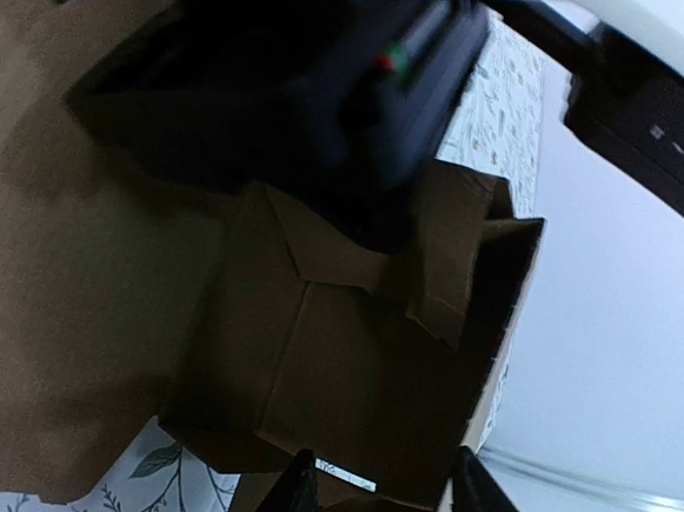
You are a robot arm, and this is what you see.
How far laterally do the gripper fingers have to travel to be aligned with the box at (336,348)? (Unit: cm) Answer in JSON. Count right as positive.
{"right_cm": -1.9}
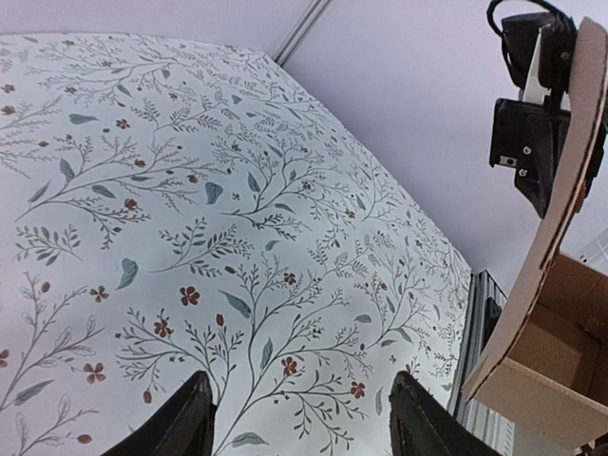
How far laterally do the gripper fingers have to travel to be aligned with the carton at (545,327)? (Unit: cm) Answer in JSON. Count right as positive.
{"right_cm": 19.5}
